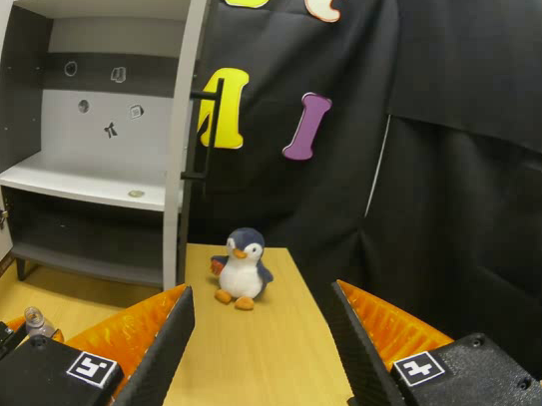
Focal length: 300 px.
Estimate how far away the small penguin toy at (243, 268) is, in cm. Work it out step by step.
Actual size ≈ 12.8 cm
Endpoints: (215, 274), (264, 265)
Size in pixels = √((264 - 215)² + (274 - 265)²) = 50 px
Distance from the camera = focal length × actual size / size in pixels = 300 × 12.8 / 50 = 76.8 cm
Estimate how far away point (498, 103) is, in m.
0.684
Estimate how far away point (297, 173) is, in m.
1.275
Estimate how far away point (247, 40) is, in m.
1.019
